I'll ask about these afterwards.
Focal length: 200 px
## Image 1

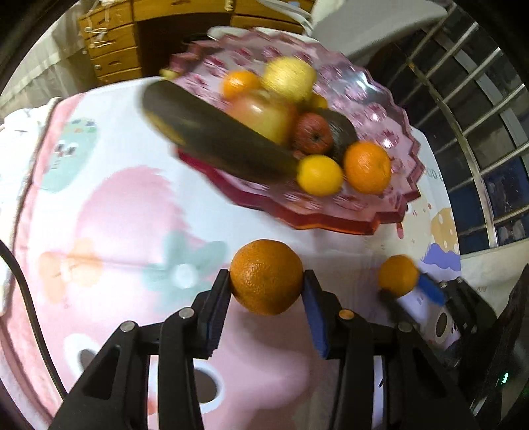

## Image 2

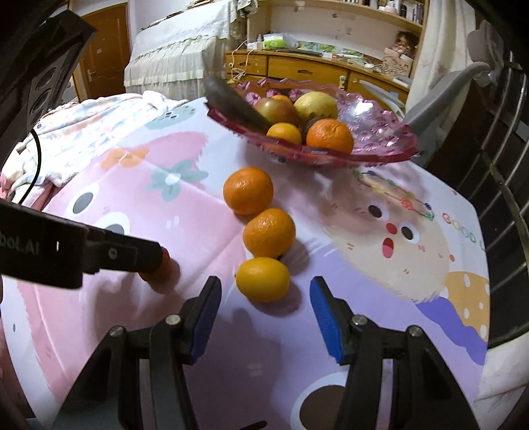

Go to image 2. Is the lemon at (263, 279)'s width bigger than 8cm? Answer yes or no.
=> No
